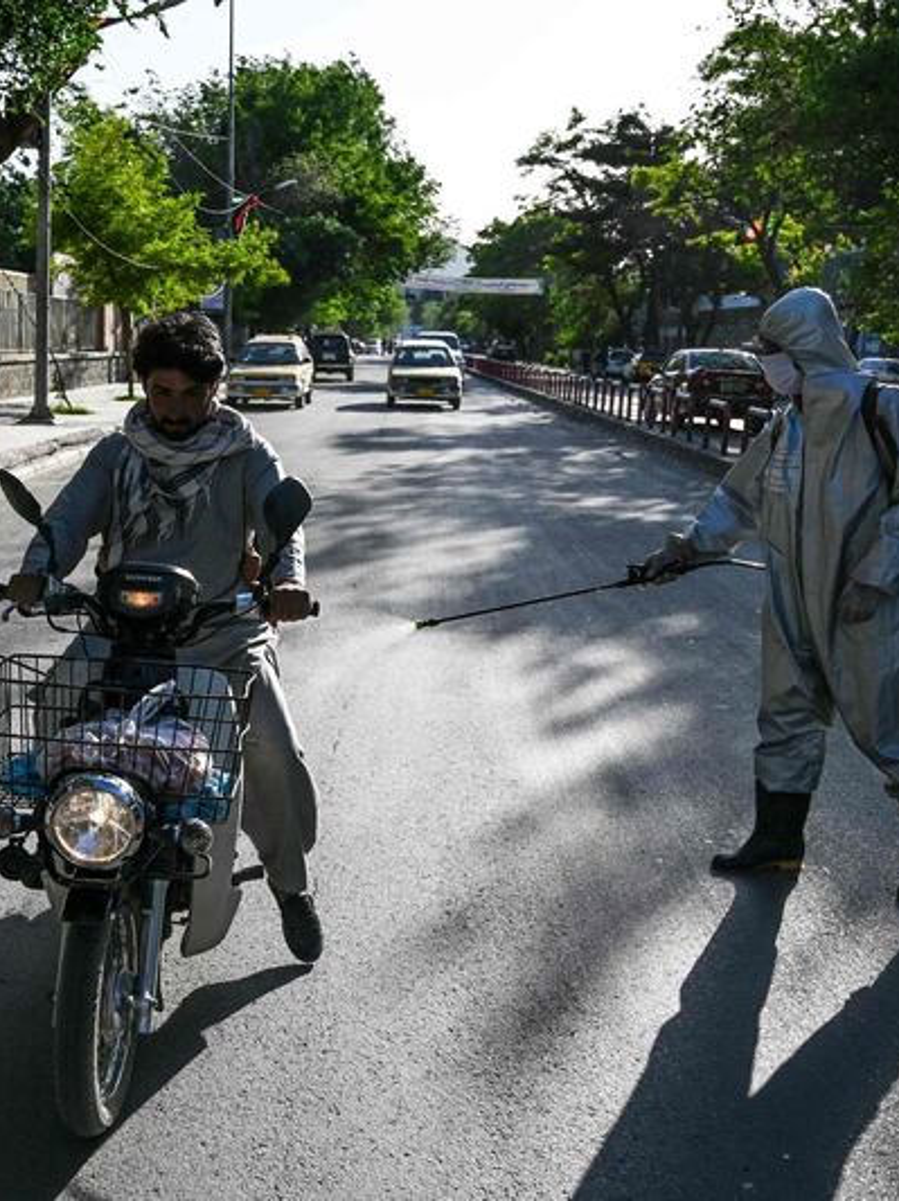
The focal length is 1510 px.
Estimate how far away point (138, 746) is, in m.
2.926
